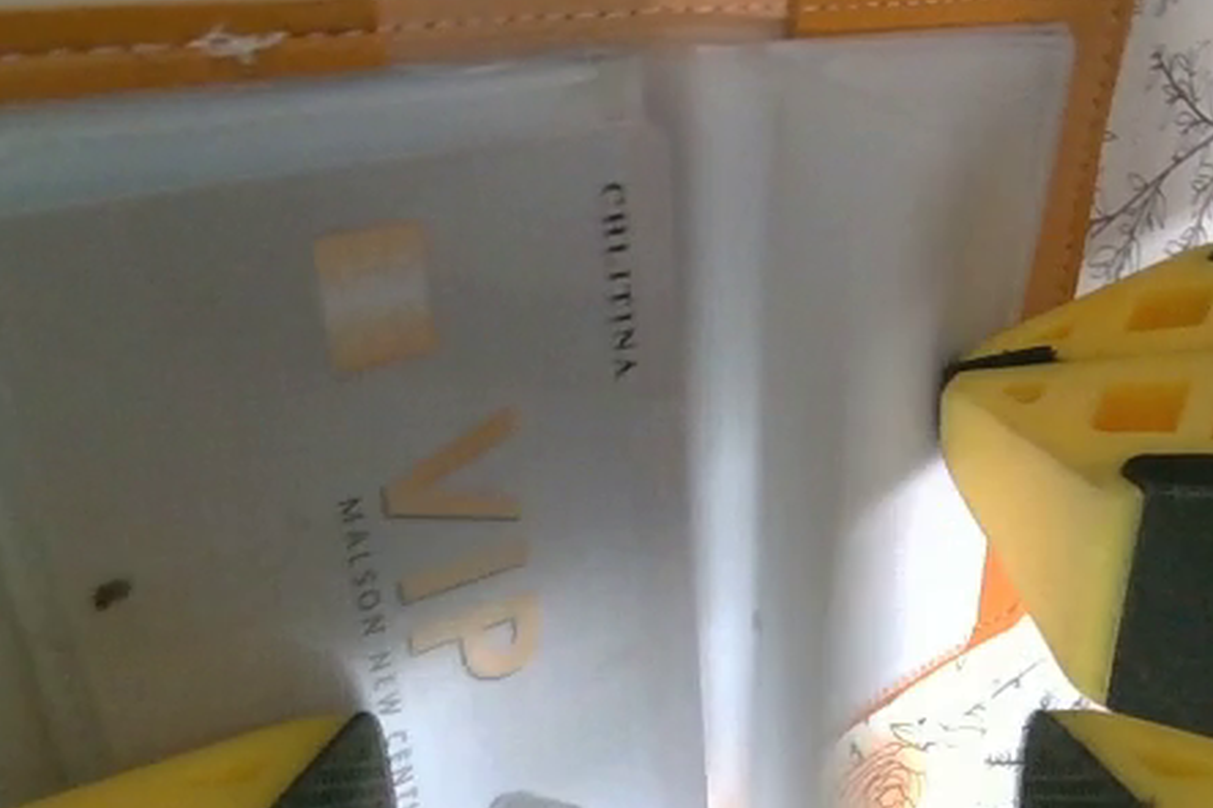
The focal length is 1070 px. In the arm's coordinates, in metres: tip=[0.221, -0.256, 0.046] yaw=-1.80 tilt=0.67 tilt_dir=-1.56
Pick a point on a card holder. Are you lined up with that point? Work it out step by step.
Card holder: at (77, 42)
Going straight down, the gripper lands at: (576, 658)
Error right in the picture ≈ -0.034 m
Error up in the picture ≈ 0.062 m
Picture right, in the arm's axes = (cos(yaw), sin(yaw)) = (cos(-1.80), sin(-1.80)) = (-0.227, -0.974)
Picture up, in the arm's axes = (-sin(yaw), cos(yaw)) = (0.974, -0.227)
Move = error right * picture right + error up * picture up = -0.034 * (-0.227, -0.974) + 0.062 * (0.974, -0.227) = (0.068, 0.019) m
Target = tip + move = (0.221, -0.256) + (0.068, 0.019) = (0.289, -0.237) m
Length of the move = sqrt(0.068^2 + 0.019^2) = 0.071 m
Lined up (within 0.02 m)? 0.071 >= 0.02, so no
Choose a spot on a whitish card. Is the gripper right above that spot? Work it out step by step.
Whitish card: at (351, 457)
Going straight down, the gripper lands at: (576, 658)
Error right in the picture ≈ -0.021 m
Error up in the picture ≈ 0.029 m
Picture right, in the arm's axes = (cos(yaw), sin(yaw)) = (cos(-1.80), sin(-1.80)) = (-0.227, -0.974)
Picture up, in the arm's axes = (-sin(yaw), cos(yaw)) = (0.974, -0.227)
Move = error right * picture right + error up * picture up = -0.021 * (-0.227, -0.974) + 0.029 * (0.974, -0.227) = (0.033, 0.014) m
Target = tip + move = (0.221, -0.256) + (0.033, 0.014) = (0.254, -0.242) m
Length of the move = sqrt(0.033^2 + 0.014^2) = 0.036 m
Lined up (within 0.02 m)? 0.036 >= 0.02, so no
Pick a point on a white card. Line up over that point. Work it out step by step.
White card: at (389, 509)
Going straight down, the gripper lands at: (576, 658)
Error right in the picture ≈ -0.018 m
Error up in the picture ≈ 0.023 m
Picture right, in the arm's axes = (cos(yaw), sin(yaw)) = (cos(-1.80), sin(-1.80)) = (-0.227, -0.974)
Picture up, in the arm's axes = (-sin(yaw), cos(yaw)) = (0.974, -0.227)
Move = error right * picture right + error up * picture up = -0.018 * (-0.227, -0.974) + 0.023 * (0.974, -0.227) = (0.026, 0.012) m
Target = tip + move = (0.221, -0.256) + (0.026, 0.012) = (0.247, -0.244) m
Length of the move = sqrt(0.026^2 + 0.012^2) = 0.029 m
Lined up to begin with (within 0.02 m)? 0.029 >= 0.02, so no
